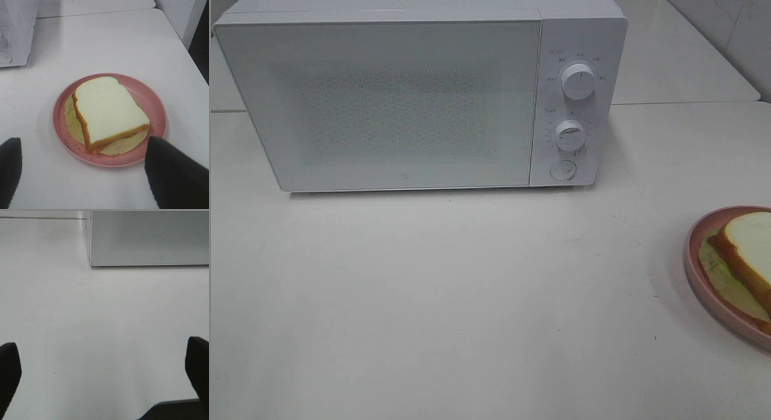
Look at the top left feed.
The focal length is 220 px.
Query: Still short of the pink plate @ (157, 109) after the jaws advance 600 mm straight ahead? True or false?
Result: false
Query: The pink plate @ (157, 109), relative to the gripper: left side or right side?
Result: The pink plate @ (157, 109)? right.
